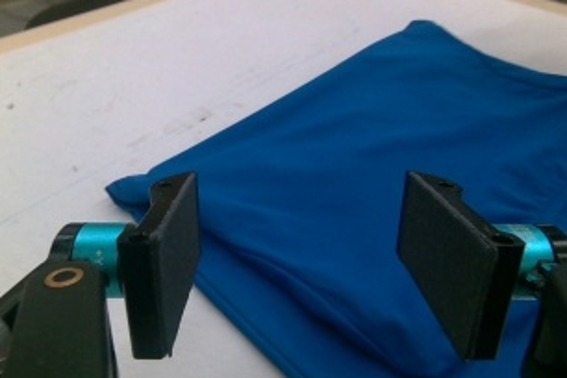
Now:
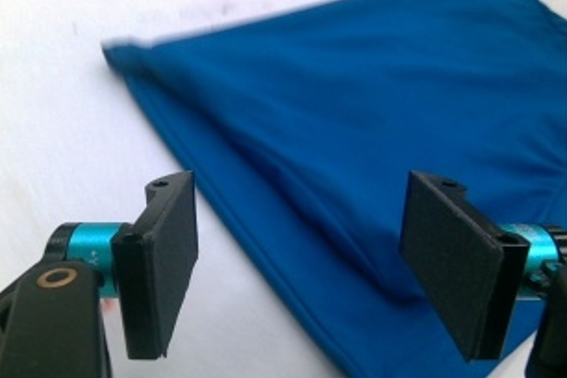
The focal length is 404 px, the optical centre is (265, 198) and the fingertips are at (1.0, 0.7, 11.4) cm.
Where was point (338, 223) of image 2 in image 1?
[346, 319]
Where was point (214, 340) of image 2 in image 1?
out of view
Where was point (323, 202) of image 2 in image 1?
[327, 299]
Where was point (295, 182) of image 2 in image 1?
[301, 286]
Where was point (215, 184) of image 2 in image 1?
[223, 292]
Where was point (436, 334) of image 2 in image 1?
out of view
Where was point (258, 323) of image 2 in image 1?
out of view
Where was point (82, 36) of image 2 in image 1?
[84, 177]
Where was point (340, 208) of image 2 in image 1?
[343, 302]
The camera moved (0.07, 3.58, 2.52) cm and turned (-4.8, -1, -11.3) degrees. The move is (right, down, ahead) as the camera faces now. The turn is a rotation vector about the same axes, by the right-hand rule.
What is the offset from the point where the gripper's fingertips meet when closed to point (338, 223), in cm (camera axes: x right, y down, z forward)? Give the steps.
Same point in image 1: (346, 319)
Lens distortion: small
Without the rotation = (346, 319) rotated by (4.8, 1, 11.3) degrees = (330, 297)
Parallax in y = 297 − 223 = 74 px
Pixels from centre = 297 − 198 = 99 px
Depth = (focal length × move down − pixels from centre × move ahead) / parallax = (404 × 3.58 − 99 × 2.52) / 74 = (1446.32 − 249.48) / 74 = 1196.84 / 74 = 16.2 cm
Right of the camera = (x − centre x) × depth / focal length = (338 − 265) × 16.2 / 404 = 2.9 cm
Down from the camera = (y − centre y) × depth / focal length = (223 − 198) × 16.2 / 404 = 1.0 cm
Offset = (right, down, depth) − fingertips = (2.9, 1.0, 16.2) − (1.0, 0.7, 11.4) = (1.9, 0.3, 4.8) cm
Between the fingers? no
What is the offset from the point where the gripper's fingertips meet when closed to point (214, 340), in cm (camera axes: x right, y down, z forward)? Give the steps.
Same point in image 1: out of view, so can't triangulate
Depth ≈ 13.5 cm
Right of the camera = (x − centre x) × depth / focal length = (214 − 265) × 13.5 / 404 = -1.7 cm
Down from the camera = (y − centre y) × depth / focal length = (340 − 198) × 13.5 / 404 = 4.7 cm
Offset = (right, down, depth) − fingertips = (-1.7, 4.7, 13.5) − (1.0, 0.7, 11.4) = (-2.7, 4.0, 2.1) cm
Between the fingers? no
